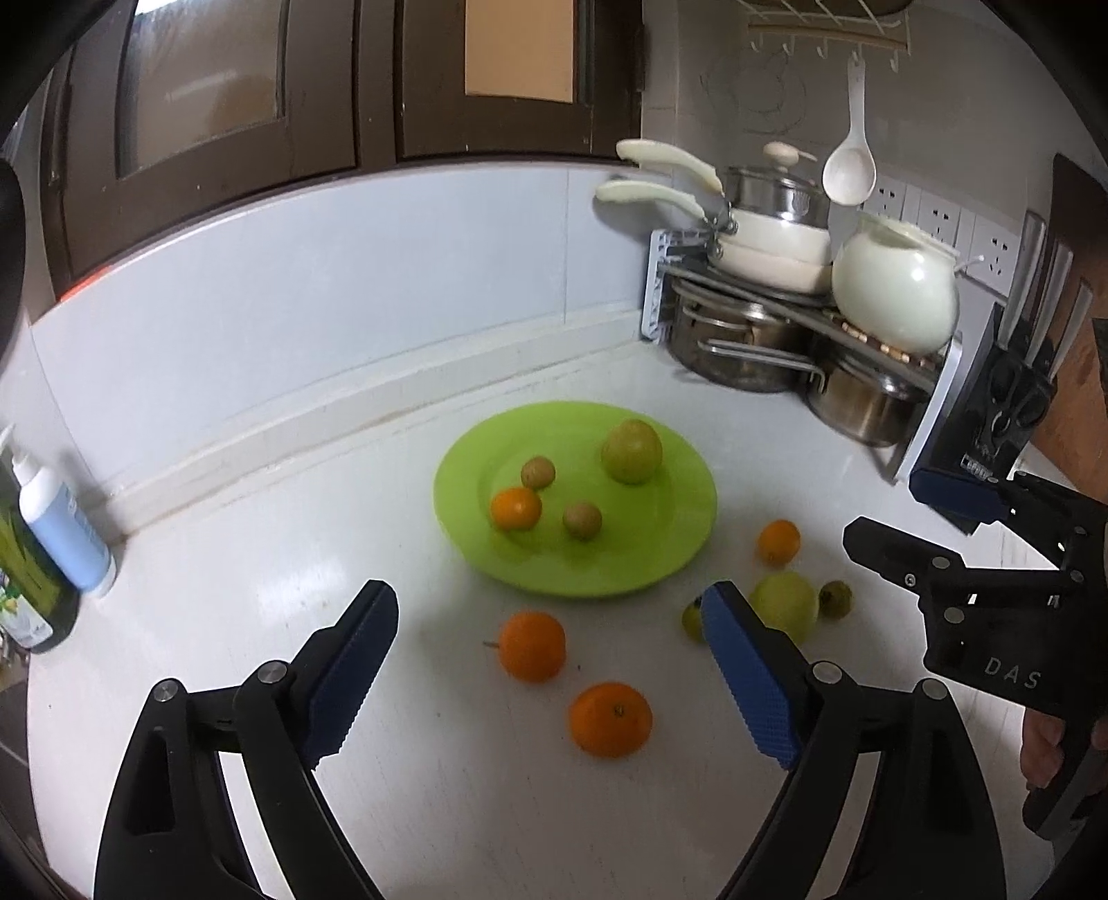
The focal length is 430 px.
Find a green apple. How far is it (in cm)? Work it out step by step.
Pixel: (632, 452)
Edge pixels: (612, 479), (653, 428)
Size in the image = √((653 - 612)² + (479 - 428)²) = 65 px
Real size ≈ 5.3 cm
Depth = focal length · real size / size in the image = 430 · 5.3 / 65 = 35.1 cm
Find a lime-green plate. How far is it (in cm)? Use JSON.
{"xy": [665, 547], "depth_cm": 28.8}
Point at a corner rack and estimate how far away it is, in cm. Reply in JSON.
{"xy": [797, 305], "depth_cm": 39.9}
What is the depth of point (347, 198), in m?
0.297
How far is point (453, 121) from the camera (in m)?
0.351
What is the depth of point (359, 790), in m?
0.165
